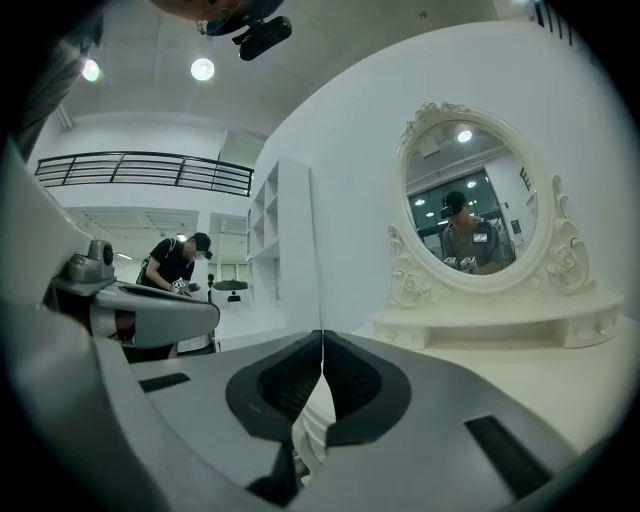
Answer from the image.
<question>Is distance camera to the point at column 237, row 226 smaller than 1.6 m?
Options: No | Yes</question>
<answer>No</answer>
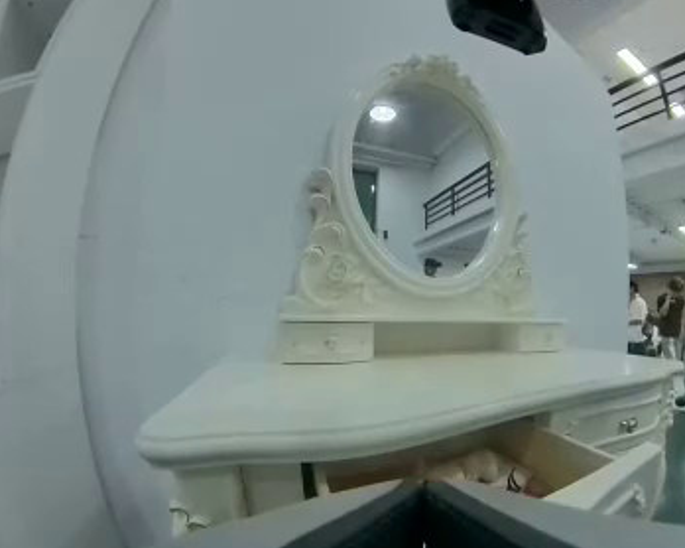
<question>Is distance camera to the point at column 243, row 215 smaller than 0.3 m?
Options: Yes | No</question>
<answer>No</answer>
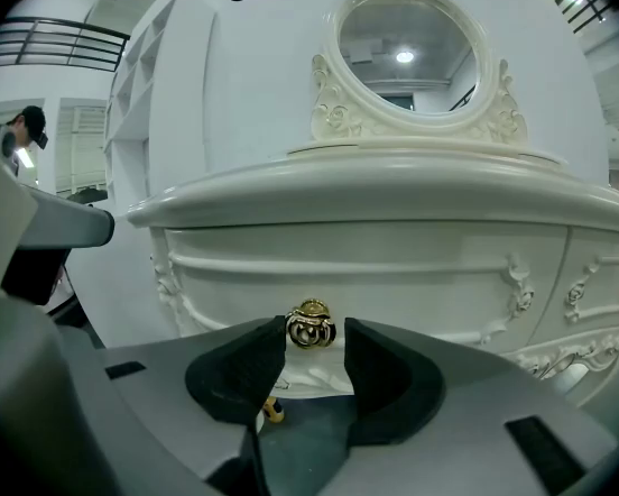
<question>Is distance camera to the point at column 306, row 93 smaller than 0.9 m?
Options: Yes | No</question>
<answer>Yes</answer>
